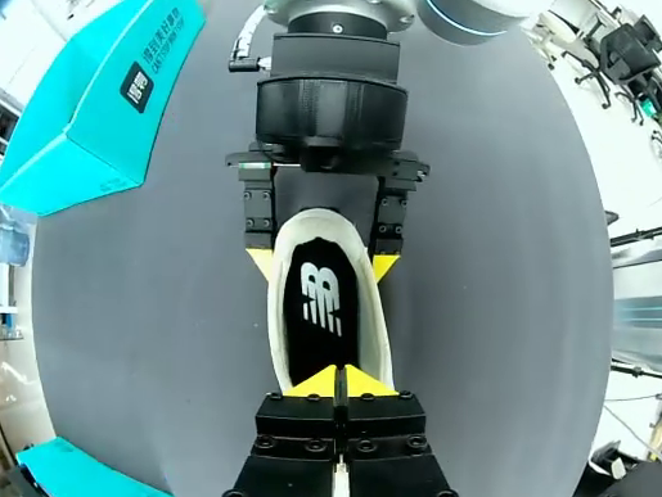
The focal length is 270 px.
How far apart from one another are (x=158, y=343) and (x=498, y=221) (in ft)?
1.300

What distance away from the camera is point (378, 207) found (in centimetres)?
18.5

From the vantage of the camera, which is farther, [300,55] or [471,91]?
[471,91]

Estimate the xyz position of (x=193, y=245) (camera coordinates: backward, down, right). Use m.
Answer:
(-0.259, -0.004, -0.144)

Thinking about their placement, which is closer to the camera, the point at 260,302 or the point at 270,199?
the point at 270,199

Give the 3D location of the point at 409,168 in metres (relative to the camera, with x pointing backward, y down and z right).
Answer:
(-0.164, -0.052, 0.050)

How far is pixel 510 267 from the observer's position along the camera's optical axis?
24.8 cm

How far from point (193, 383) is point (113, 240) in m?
0.202

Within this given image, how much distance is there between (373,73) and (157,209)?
0.900 feet

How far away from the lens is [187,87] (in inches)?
11.83

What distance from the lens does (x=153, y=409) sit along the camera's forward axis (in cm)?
22.7

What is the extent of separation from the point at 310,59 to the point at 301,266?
0.149 meters

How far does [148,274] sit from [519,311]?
0.414 meters

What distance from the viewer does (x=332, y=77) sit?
88 millimetres

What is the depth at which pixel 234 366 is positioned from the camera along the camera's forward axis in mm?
237

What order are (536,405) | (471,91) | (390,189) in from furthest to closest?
(471,91) → (536,405) → (390,189)

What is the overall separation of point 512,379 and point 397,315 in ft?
0.530

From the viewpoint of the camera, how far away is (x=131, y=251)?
0.260 meters

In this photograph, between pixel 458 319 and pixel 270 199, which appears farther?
pixel 458 319

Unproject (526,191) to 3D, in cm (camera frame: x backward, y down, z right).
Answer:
(-26.4, -7.3, 23.6)

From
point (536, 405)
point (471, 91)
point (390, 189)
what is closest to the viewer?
point (390, 189)

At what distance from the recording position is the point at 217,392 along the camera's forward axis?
23.2cm

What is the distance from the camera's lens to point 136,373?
235 mm
